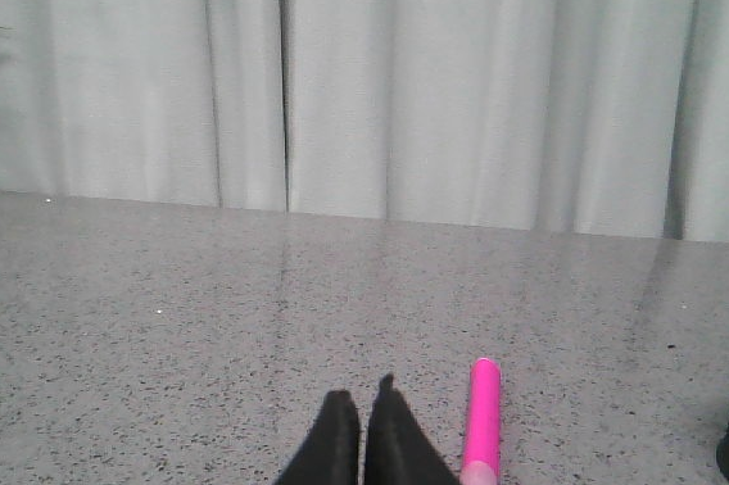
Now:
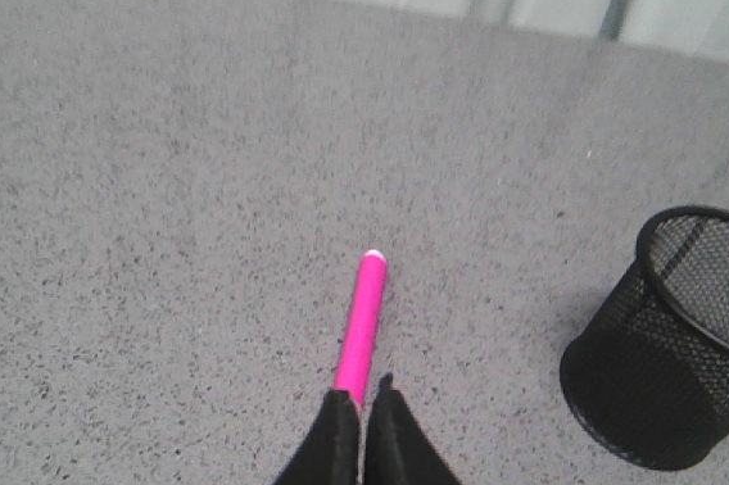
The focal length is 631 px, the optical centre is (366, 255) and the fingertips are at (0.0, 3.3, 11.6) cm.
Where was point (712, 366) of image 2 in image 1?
out of view
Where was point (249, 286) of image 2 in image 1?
[361, 393]
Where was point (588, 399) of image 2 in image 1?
out of view
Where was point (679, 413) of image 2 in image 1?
out of view
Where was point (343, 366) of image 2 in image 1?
[468, 453]
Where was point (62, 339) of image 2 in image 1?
[181, 427]
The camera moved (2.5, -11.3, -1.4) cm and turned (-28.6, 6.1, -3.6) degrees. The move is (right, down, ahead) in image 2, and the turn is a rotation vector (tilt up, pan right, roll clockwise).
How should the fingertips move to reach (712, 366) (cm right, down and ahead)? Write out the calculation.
Match in image 1: out of view, so can't triangulate
Depth ≈ 25.2 cm
Right of the camera = (x − centre x) × depth / focal length = (712 − 366) × 25.2 / 631 = 13.8 cm
Down from the camera = (y − centre y) × depth / focal length = (366 − 255) × 25.2 / 631 = 4.4 cm
From the fingertips = (right, down, depth) − fingertips = (13.8, 4.4, 25.2) − (0.0, 3.3, 11.6) = (13.8, 1.1, 13.6) cm
If I closed now, would that point be between the fingertips? no
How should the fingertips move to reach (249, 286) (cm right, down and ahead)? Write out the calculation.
Match in image 1: (361, 393)
Lens distortion: small
Without the rotation = (361, 393) rotated by (28.6, -6.1, 3.6) degrees = (293, 68)
Parallax in y = 68 − 286 = -218 px
Pixels from centre = 68 − 255 = -187 px
Depth = (focal length × move down − pixels from centre × move ahead) / parallax = (631 × (-11.3) − (-187) × (-1.4)) / (-218) = (-7130.3 − 261.8) / (-218) = -7392.1 / (-218) = 33.9 cm
Right of the camera = (x − centre x) × depth / focal length = (249 − 366) × 33.9 / 631 = -6.3 cm
Down from the camera = (y − centre y) × depth / focal length = (286 − 255) × 33.9 / 631 = 1.7 cm
From the fingertips = (right, down, depth) − fingertips = (-6.3, 1.7, 33.9) − (0.0, 3.3, 11.6) = (-6.3, -1.6, 22.3) cm
If I closed now, would that point be between the fingertips? no
